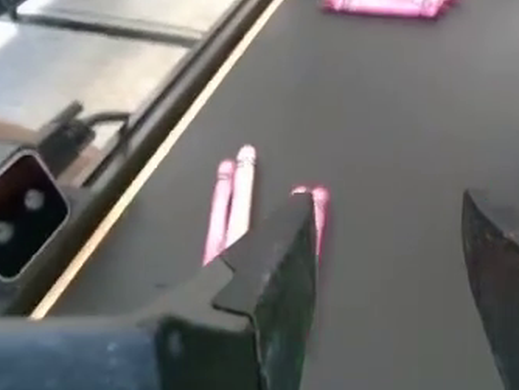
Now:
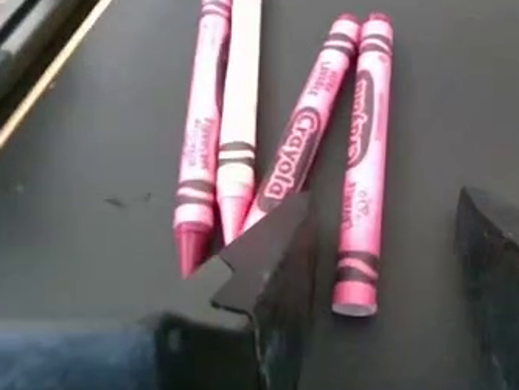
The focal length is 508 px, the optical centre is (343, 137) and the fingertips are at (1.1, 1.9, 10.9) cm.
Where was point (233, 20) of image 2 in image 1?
[235, 184]
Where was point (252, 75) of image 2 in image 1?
[246, 217]
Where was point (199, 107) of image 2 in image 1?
[214, 235]
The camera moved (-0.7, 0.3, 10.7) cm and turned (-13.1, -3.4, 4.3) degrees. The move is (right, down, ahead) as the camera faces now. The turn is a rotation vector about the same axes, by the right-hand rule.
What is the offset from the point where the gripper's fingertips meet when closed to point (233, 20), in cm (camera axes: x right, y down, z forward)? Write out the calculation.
Same point in image 1: (235, 184)
Lens distortion: small
Corrected for the turn = (235, 184) rotated by (13.1, 3.4, -4.3) degrees = (265, 74)
Disparity in y = 74 − 20 = 54 px
Pixels from centre = 74 − 137 = -63 px
Depth = (focal length × move down − pixels from centre × move ahead) / disparity = (508 × 0.3 − (-63) × 10.7) / 54 = (152.4 − (-674.1)) / 54 = 826.5 / 54 = 15.3 cm
Right of the camera = (x − centre x) × depth / focal length = (233 − 343) × 15.3 / 508 = -3.3 cm
Down from the camera = (y − centre y) × depth / focal length = (20 − 137) × 15.3 / 508 = -3.5 cm
Offset = (right, down, depth) − fingertips = (-3.3, -3.5, 15.3) − (1.1, 1.9, 10.9) = (-4.4, -5.4, 4.4) cm
Would closing now pinch that exact spot? no
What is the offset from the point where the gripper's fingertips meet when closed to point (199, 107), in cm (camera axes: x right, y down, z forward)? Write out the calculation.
Same point in image 1: (214, 235)
Lens distortion: small
Corrected for the turn = (214, 235) rotated by (13.1, 3.4, -4.3) degrees = (251, 125)
Disparity in x = 251 − 199 = 52 px
Pixels from centre = 251 − 343 = -92 px
Depth = (focal length × move right − pixels from centre × move ahead) / disparity = (508 × (-0.7) − (-92) × 10.7) / 52 = (-355.6 − (-984.4)) / 52 = 628.8 / 52 = 12.1 cm
Right of the camera = (x − centre x) × depth / focal length = (199 − 343) × 12.1 / 508 = -3.4 cm
Down from the camera = (y − centre y) × depth / focal length = (107 − 137) × 12.1 / 508 = -0.7 cm
Offset = (right, down, depth) − fingertips = (-3.4, -0.7, 12.1) − (1.1, 1.9, 10.9) = (-4.5, -2.6, 1.2) cm
Would closing now pinch that exact spot? no
